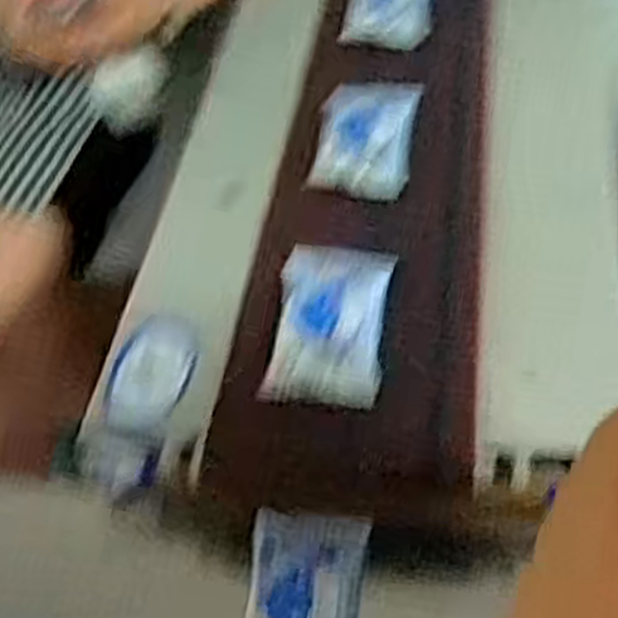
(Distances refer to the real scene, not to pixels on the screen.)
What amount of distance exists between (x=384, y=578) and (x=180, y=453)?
0.587 ft

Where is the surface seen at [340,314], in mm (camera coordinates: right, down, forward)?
(27, 4, 755)

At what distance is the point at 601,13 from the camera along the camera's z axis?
1482 mm

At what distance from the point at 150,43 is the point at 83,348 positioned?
377 mm

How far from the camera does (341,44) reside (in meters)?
1.046

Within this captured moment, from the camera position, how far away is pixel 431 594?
704mm

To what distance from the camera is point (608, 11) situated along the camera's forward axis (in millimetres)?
1485

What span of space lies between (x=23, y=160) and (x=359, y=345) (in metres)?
0.634

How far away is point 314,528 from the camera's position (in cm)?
72.5

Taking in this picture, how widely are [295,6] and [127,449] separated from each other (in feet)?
2.258

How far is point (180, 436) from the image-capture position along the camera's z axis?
0.721 metres

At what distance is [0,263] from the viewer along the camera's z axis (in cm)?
116.4

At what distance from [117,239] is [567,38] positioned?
78.7 cm

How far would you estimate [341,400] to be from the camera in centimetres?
72.5

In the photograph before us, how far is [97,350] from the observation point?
4.057ft

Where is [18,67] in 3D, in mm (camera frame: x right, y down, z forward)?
(-323, -273, 1145)

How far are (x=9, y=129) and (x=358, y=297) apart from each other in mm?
611

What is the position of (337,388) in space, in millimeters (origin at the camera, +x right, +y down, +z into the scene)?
(24, 61, 726)
